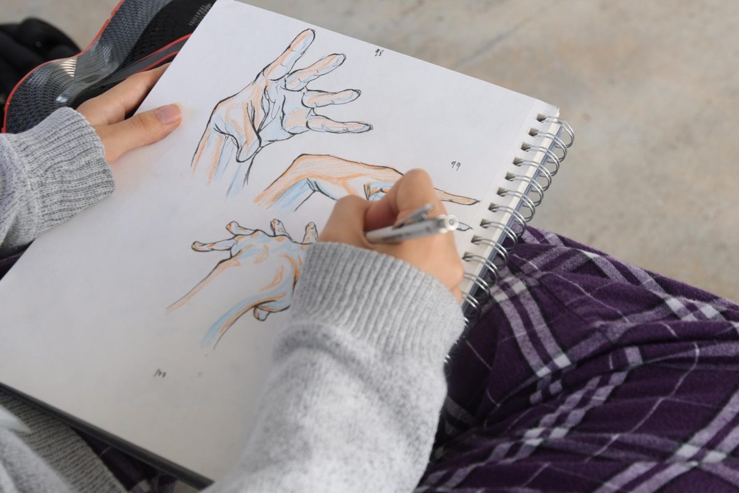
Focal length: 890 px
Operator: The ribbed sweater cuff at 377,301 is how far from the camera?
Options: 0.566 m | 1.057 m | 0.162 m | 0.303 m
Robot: 0.566 m
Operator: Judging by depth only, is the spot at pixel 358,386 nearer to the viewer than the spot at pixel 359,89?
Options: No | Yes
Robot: Yes
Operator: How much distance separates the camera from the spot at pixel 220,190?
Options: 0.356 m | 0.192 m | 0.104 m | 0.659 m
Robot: 0.659 m
